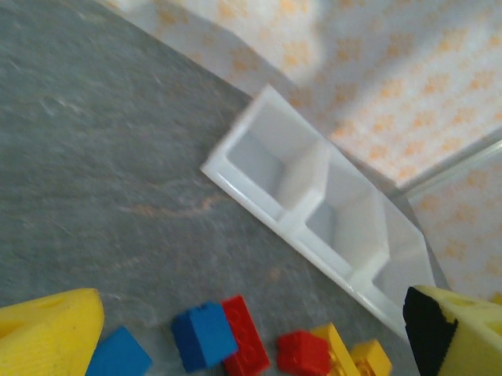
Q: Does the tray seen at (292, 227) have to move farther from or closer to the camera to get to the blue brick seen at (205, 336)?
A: closer
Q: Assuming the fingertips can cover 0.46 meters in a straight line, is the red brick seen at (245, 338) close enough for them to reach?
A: yes
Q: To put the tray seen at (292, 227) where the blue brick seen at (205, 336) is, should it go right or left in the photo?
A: left
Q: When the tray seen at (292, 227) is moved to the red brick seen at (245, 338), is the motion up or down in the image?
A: down
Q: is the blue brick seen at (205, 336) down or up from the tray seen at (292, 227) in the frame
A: down
